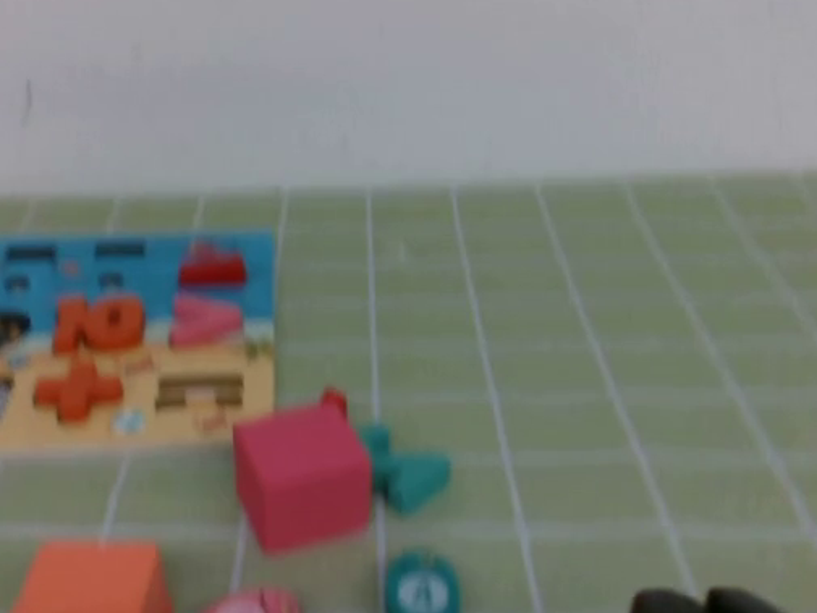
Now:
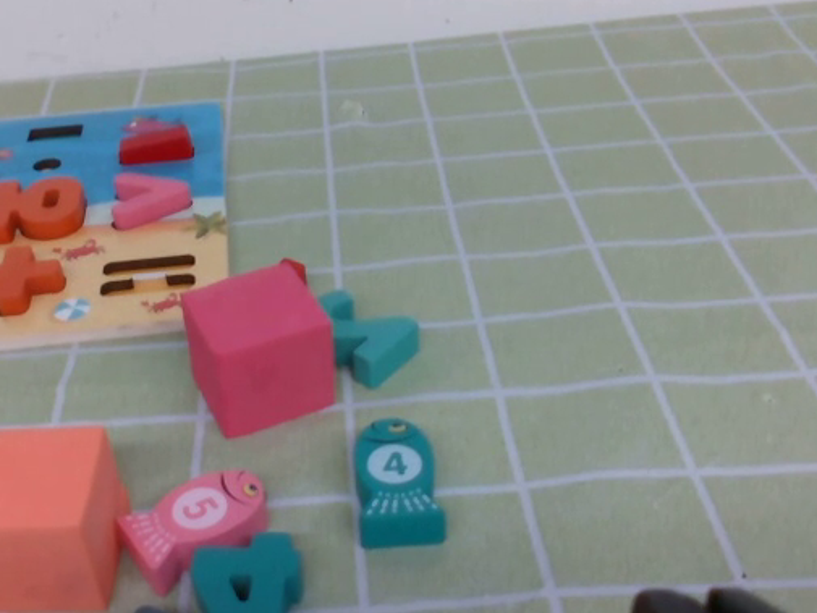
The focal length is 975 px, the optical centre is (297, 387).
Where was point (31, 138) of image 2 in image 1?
[97, 253]
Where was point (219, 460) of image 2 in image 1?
[257, 573]
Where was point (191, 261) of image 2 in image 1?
[240, 381]
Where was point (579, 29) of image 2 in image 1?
[611, 186]
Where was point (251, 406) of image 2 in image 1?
[291, 527]
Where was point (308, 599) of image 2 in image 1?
out of view
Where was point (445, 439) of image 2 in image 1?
[471, 572]
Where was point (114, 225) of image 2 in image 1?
[170, 343]
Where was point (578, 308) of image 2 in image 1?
[600, 454]
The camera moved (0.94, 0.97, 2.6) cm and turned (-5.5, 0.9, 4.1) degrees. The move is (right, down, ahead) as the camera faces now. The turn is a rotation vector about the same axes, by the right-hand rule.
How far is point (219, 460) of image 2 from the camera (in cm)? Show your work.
Match in image 1: (257, 573)
Lens distortion: small
With the camera's turn undone = (257, 573) rotated by (5.5, -0.9, -4.1) degrees = (252, 481)
Disparity in x = 252 - 219 = 33 px
Pixels from centre = 252 - 297 = -45 px
Depth = (focal length * move right - pixels from centre * move ahead) / disparity = (975 * 0.94 - (-45) * 2.6) / 33 = (916.5 - (-117)) / 33 = 1033.5 / 33 = 31.3 cm
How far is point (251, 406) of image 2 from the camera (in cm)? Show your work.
Match in image 1: (291, 527)
Lens distortion: small
With the camera's turn undone = (291, 527) rotated by (5.5, -0.9, -4.1) degrees = (282, 433)
Disparity in x = 282 - 251 = 31 px
Pixels from centre = 282 - 297 = -15 px
Depth = (focal length * move right - pixels from centre * move ahead) / disparity = (975 * 0.94 - (-15) * 2.6) / 31 = (916.5 - (-39)) / 31 = 955.5 / 31 = 30.8 cm
